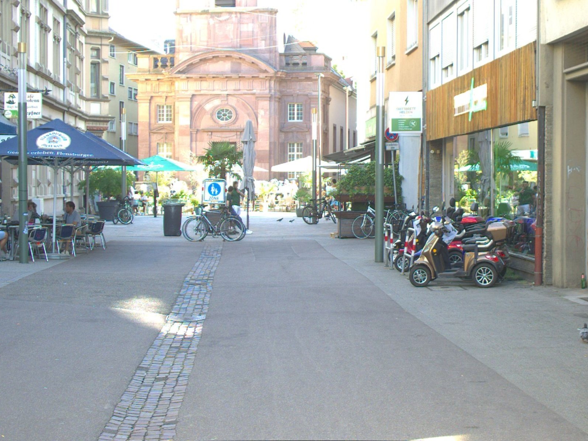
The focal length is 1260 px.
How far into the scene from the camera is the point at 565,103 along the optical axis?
62.8 feet

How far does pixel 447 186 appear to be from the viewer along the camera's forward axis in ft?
102

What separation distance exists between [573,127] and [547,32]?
1.68 meters

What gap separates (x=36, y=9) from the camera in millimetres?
40031

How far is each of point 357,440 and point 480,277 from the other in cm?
1192

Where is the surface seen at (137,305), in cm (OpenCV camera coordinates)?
(-215, 116, 1735)

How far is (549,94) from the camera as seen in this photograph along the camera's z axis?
1948 centimetres

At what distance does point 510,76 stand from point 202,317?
27.8 feet

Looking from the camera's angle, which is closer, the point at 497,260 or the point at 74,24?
the point at 497,260

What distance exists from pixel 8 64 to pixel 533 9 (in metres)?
18.0

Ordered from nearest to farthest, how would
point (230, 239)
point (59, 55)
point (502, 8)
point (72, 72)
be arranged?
point (502, 8)
point (230, 239)
point (59, 55)
point (72, 72)

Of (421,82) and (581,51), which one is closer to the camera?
(581,51)

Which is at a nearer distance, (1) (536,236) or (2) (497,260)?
(2) (497,260)

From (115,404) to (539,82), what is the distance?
12.3m

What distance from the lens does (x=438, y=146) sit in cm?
3114

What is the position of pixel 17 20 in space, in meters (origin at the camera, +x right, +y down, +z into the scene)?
(-8.03, -5.77, 36.57)

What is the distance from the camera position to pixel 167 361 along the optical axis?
39.4ft

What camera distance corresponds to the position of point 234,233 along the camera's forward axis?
120 feet

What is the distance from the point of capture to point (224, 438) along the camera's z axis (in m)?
8.14

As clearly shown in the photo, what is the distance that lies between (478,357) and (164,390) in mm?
3294

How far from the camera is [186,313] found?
16986 mm

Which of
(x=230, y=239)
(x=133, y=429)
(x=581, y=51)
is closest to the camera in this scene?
(x=133, y=429)

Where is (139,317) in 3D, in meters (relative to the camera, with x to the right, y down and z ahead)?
(-1.97, 1.22, 16.00)
